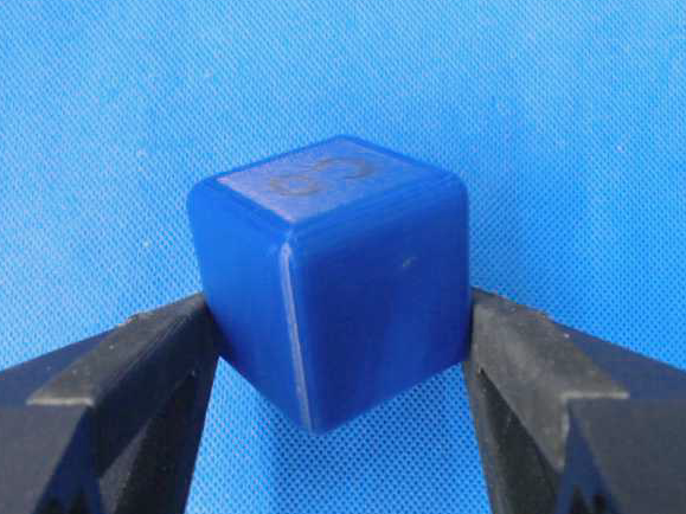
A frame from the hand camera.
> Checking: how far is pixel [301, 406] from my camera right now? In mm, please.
about 114 millimetres
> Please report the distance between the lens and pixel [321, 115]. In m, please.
about 0.193 metres
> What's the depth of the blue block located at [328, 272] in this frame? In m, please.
about 0.104 metres
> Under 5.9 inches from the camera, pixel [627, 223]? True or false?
false
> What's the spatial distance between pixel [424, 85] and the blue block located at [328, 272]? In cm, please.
about 10.4 centimetres
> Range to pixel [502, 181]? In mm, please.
about 191 millimetres
